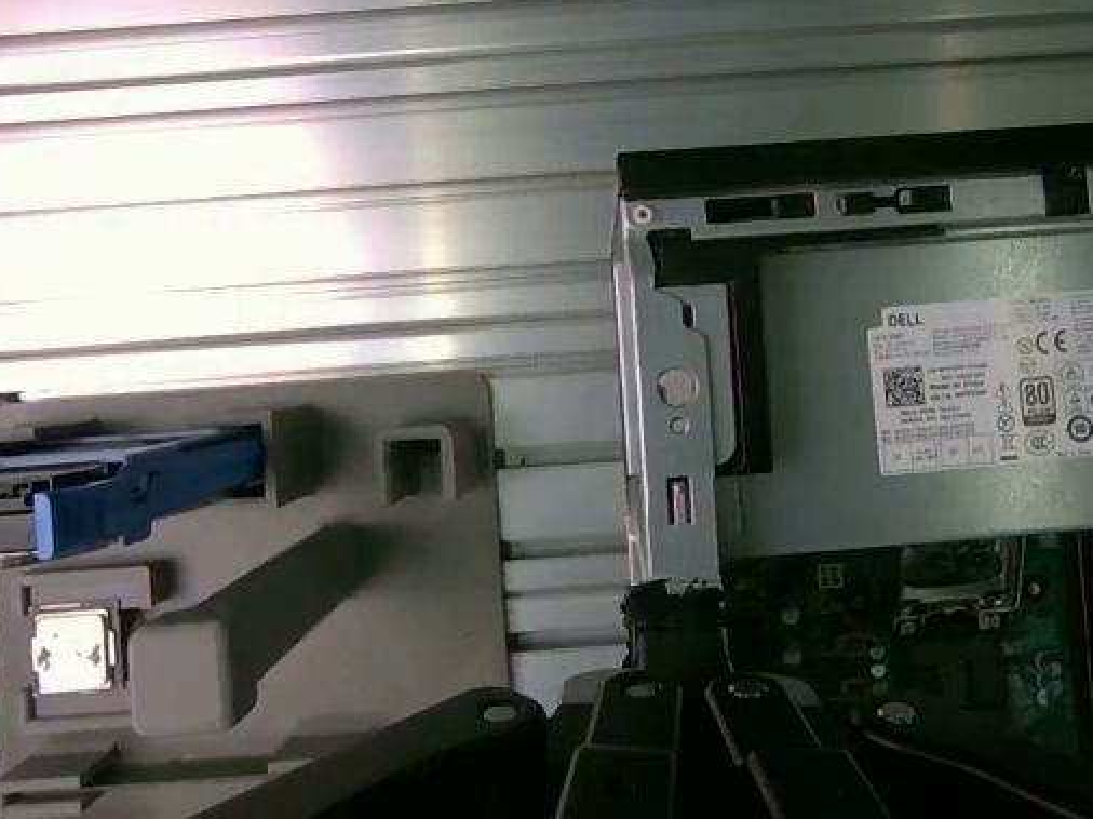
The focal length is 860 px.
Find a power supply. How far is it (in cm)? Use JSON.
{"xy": [960, 409], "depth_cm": 21.7}
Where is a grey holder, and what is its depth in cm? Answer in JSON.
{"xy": [290, 647], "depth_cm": 28.5}
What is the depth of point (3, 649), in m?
0.36
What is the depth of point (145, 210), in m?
0.38
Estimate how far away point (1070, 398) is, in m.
0.22
